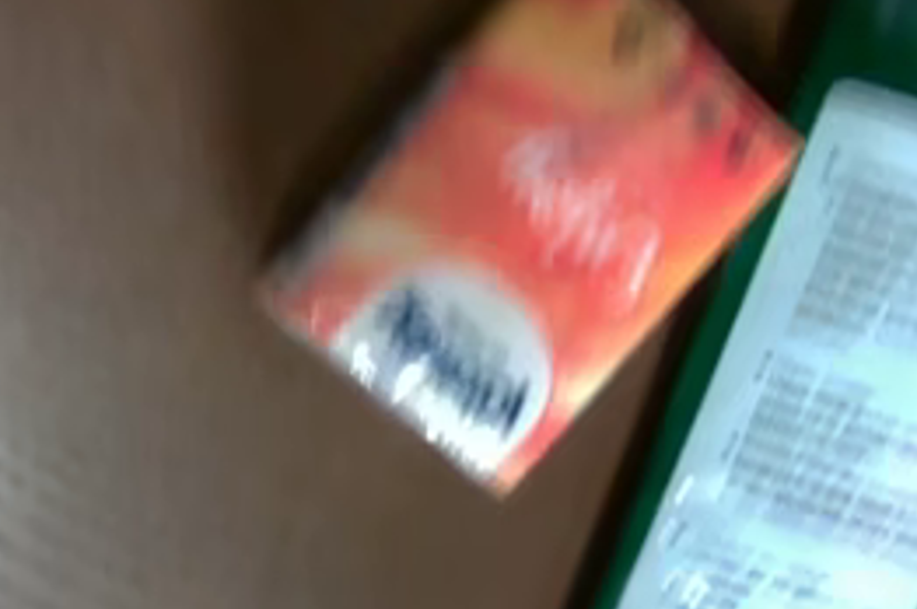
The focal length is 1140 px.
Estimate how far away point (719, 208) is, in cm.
18.4
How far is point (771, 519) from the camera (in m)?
0.205
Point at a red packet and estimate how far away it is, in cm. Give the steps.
Location: (589, 159)
Opposite edges: (379, 396), (693, 30)
Apparent size = √((693 − 379)² + (396 − 30)²) = 482 px
Real size ≈ 7.5 cm
Distance from the camera = focal length × real size / apparent size = 1140 × 7.5 / 482 = 17.7 cm
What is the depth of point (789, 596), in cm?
20.8
